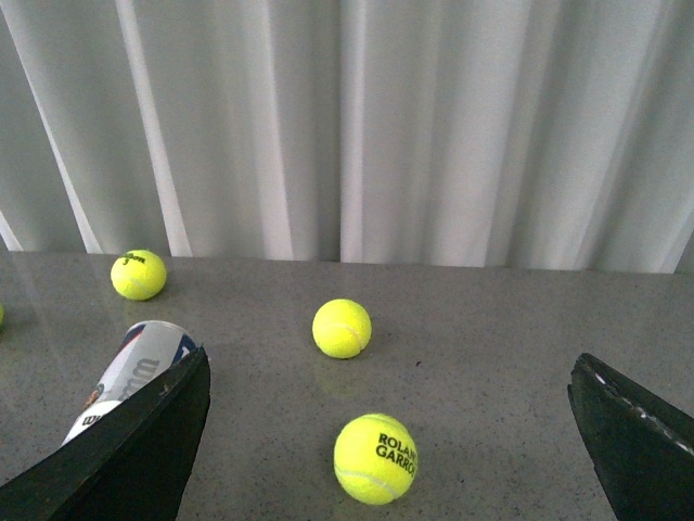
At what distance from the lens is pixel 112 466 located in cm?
6.6

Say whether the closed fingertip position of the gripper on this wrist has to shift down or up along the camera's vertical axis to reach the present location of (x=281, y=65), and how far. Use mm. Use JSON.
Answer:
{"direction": "up", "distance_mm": 275}

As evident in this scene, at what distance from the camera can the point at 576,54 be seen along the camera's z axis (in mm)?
558

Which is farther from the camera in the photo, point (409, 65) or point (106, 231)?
point (106, 231)

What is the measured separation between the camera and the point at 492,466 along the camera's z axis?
0.386 m

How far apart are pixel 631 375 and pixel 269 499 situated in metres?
0.419

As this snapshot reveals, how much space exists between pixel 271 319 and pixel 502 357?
294 mm

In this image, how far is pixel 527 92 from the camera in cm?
57.8

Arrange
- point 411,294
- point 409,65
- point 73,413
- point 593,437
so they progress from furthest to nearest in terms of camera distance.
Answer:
1. point 411,294
2. point 409,65
3. point 73,413
4. point 593,437

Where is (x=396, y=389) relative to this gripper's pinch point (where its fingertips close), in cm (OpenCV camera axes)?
(4.5, 11.1, 36.6)

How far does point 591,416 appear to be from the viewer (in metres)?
0.092

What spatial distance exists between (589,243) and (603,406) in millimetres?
692

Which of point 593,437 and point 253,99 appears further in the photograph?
point 253,99

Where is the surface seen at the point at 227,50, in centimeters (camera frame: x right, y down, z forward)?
(-15.7, -28.0, 55.8)

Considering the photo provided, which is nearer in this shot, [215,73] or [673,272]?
[215,73]

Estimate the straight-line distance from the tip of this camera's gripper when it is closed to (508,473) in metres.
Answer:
0.349

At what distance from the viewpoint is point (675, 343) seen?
54.1cm

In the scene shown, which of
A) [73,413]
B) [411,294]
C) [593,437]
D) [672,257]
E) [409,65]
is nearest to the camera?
[593,437]

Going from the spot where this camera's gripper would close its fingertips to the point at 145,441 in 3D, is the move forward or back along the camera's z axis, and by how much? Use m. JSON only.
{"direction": "back", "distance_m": 0.027}

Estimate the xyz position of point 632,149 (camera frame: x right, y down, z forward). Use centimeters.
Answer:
(41.1, -16.8, 61.6)

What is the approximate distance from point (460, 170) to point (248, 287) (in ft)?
1.161

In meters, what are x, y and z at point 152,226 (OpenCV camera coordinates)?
(-0.325, -0.066, 0.717)

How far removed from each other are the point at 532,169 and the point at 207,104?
0.485 m

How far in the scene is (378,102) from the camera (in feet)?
1.867

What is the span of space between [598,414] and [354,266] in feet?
2.008

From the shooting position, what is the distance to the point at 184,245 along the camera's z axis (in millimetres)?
701

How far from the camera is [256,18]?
1.704ft
